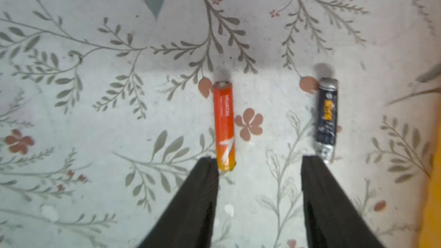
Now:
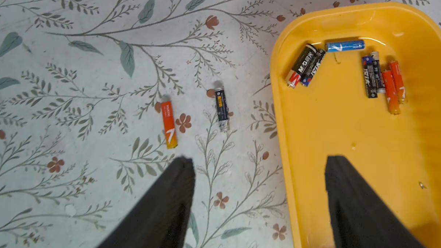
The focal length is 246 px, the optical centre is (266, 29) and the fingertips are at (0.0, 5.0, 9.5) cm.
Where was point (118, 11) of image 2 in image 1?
out of view
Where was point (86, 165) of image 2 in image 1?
[72, 154]
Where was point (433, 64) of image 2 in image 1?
out of view
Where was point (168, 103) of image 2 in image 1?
[227, 89]
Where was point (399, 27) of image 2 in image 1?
out of view
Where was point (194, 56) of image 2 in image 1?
[288, 3]
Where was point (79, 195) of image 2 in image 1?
[64, 195]
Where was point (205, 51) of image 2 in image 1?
out of view
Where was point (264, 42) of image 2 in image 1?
[437, 7]
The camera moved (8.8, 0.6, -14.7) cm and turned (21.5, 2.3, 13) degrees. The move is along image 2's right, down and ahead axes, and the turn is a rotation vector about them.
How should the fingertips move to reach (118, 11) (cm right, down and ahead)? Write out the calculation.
Same point in image 1: out of view, so can't triangulate
Estimated depth: about 28.0 cm
Right of the camera: about -16.7 cm
Down from the camera: about -1.9 cm
From the fingertips = (right, down, depth) - fingertips = (-16.7, -1.9, 28.0) - (0.0, 5.0, 9.5) = (-16.7, -6.9, 18.5) cm
Between the fingers? no
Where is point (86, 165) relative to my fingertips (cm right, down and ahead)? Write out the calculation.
Same point in image 1: (72, 154)
Lens distortion: small
Corrected for the turn = (72, 154) rotated by (-21.5, -2.3, -13) degrees = (32, 387)
Parallax in y = 387 - 165 = 222 px
Pixels from centre = 387 - 29 = 358 px
Depth = (focal length * move down - pixels from centre * move ahead) / parallax = (246 * 0.6 - 358 * (-14.7)) / 222 = (147.6 - (-5262.6)) / 222 = 5410.2 / 222 = 24.4 cm
Right of the camera: about -17.9 cm
Down from the camera: about 12.6 cm
From the fingertips = (right, down, depth) - fingertips = (-17.9, 12.6, 24.4) - (0.0, 5.0, 9.5) = (-17.9, 7.6, 14.9) cm
Between the fingers? no
